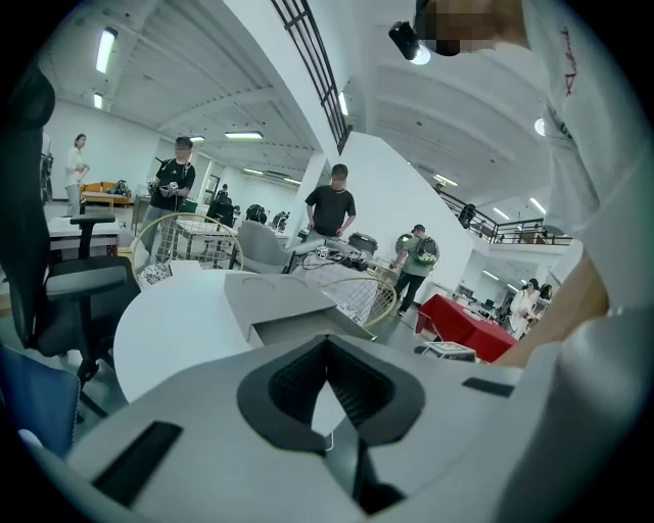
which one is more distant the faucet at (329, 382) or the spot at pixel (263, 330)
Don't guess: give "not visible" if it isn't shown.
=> not visible
